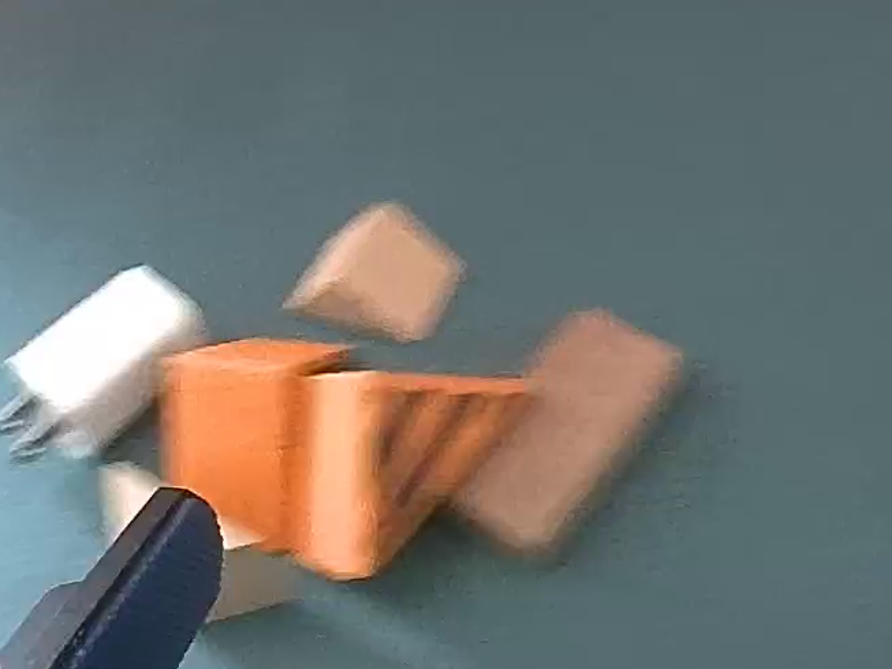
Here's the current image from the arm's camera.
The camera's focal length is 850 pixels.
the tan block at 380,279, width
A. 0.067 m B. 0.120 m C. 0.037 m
C

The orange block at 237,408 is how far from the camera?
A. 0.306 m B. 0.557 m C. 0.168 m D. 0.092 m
C

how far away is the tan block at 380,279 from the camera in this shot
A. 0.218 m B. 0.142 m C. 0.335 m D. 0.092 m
A

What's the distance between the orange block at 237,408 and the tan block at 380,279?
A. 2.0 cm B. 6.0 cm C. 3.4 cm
B

